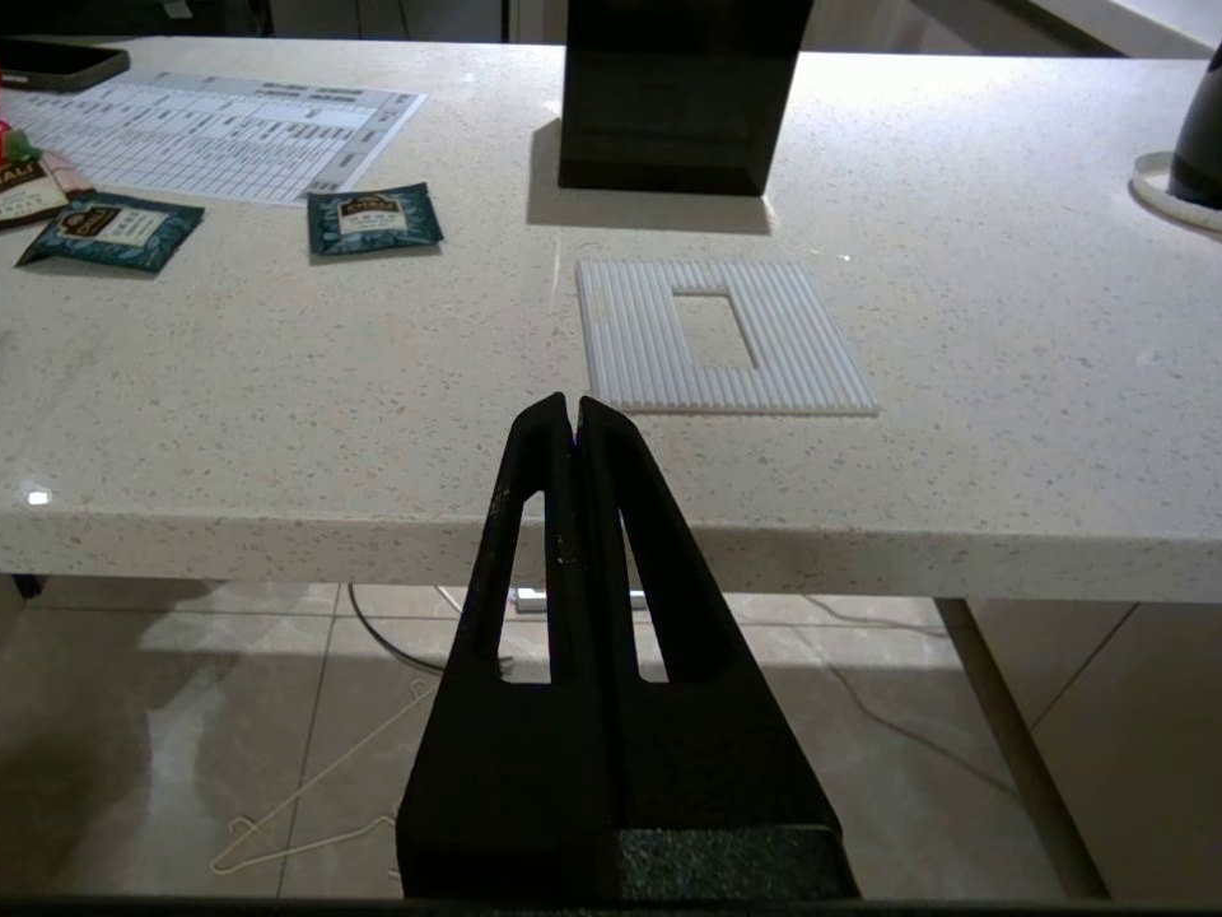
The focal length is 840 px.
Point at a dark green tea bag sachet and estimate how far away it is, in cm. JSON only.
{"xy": [362, 220], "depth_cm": 48.5}
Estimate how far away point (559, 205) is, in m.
0.519
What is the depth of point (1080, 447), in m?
0.357
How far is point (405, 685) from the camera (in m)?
1.246
